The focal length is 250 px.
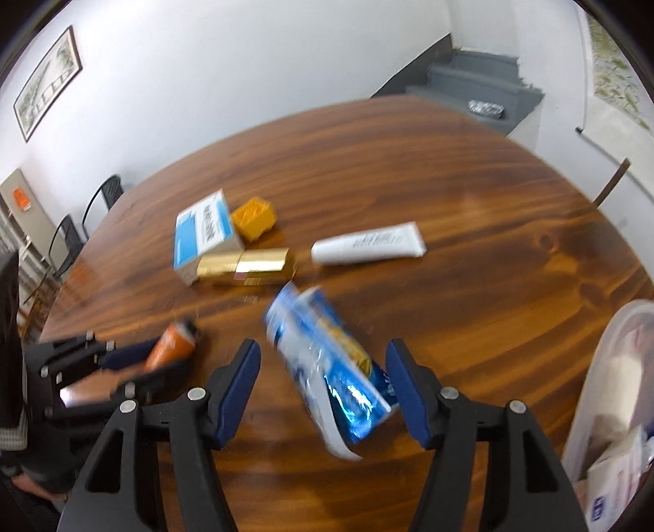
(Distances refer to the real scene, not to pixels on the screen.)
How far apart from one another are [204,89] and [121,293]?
1.746m

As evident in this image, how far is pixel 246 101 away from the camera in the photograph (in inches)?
53.40

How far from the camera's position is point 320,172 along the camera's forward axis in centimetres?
28.7

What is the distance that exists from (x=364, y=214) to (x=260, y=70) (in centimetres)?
171.0

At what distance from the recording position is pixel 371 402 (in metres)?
0.092

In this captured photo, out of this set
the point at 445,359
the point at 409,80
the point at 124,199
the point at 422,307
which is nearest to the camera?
the point at 445,359

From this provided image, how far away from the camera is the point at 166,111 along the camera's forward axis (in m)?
1.260

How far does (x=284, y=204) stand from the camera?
0.258 m

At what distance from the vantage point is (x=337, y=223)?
0.216 meters

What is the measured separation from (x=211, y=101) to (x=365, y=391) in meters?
1.936

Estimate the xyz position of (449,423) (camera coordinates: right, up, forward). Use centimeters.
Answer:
(3.8, -4.3, 6.0)

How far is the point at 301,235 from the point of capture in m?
0.217

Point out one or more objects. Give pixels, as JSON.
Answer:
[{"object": "clear plastic bin", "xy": [605, 393]}]

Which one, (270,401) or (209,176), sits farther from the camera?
(209,176)

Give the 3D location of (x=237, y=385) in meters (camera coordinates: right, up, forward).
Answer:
(-0.032, -0.040, 0.085)

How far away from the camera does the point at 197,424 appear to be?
61 millimetres

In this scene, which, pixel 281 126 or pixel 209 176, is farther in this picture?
pixel 281 126

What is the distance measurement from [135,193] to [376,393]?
760 mm
